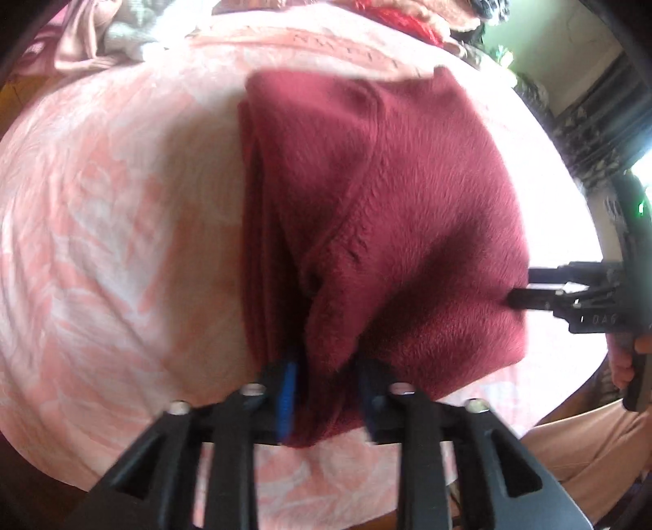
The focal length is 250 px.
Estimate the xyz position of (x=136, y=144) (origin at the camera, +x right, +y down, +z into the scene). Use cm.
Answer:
(-16.4, -11.5, 14.9)

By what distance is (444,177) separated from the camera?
5.83 inches

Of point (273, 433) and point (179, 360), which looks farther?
point (179, 360)

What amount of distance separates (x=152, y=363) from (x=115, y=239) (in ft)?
0.297

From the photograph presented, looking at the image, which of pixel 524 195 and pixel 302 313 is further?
pixel 524 195

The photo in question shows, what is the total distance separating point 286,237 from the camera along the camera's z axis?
4.89 inches

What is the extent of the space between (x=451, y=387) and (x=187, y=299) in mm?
164

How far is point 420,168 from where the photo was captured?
142 millimetres

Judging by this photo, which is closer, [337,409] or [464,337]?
[337,409]

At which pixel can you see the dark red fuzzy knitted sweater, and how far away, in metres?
[390, 212], 0.128 metres

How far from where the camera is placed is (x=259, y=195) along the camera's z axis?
5.74 inches

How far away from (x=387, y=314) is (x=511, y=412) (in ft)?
0.627

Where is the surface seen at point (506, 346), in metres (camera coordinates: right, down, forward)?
(0.123, 0.047, 0.132)

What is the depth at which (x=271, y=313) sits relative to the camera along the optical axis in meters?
0.123

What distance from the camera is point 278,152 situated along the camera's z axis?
0.122 m

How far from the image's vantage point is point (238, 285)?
14.4cm

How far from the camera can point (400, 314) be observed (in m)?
0.128

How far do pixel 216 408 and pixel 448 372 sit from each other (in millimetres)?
116
